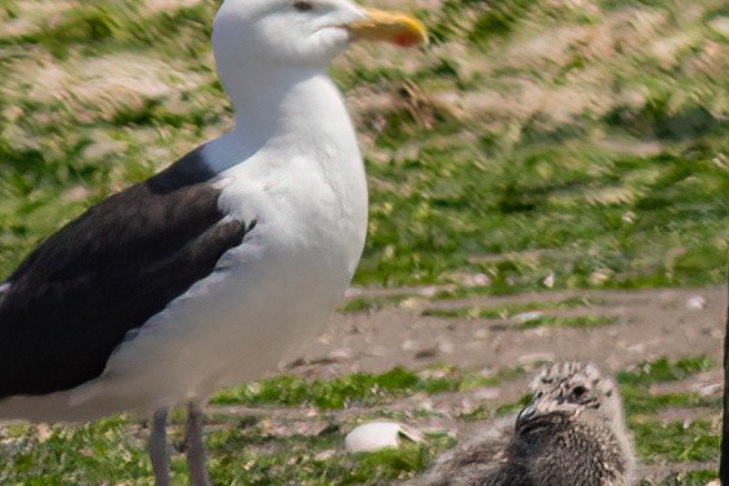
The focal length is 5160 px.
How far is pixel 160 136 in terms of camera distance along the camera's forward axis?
26.0 metres

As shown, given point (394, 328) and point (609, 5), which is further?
point (609, 5)

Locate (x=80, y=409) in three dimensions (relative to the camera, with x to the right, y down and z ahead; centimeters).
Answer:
(-82, 48, 1496)

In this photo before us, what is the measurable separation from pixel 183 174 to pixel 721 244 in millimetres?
7695

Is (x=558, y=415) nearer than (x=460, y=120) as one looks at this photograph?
Yes

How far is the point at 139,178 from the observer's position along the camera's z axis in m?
24.8

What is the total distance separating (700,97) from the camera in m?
26.0

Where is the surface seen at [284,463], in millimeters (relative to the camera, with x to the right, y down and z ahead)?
(-254, 694, 16256)

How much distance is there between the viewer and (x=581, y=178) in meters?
24.4

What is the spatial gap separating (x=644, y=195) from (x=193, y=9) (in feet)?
17.7

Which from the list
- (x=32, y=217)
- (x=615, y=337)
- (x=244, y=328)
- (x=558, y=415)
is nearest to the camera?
(x=558, y=415)

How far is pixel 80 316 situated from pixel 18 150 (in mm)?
11268

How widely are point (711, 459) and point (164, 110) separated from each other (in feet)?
37.1

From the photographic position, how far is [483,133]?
25.9m

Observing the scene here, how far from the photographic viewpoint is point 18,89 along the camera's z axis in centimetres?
2696

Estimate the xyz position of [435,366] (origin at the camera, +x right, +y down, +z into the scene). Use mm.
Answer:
(262, 453, 18919)

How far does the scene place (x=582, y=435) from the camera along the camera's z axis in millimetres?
11302

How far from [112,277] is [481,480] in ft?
10.1

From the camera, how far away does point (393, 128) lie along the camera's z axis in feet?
85.9

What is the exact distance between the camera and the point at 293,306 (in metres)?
14.2

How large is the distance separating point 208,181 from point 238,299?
17.0 inches

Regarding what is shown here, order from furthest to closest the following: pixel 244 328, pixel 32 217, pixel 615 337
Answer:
pixel 32 217 → pixel 615 337 → pixel 244 328

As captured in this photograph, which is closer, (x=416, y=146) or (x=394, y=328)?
(x=394, y=328)
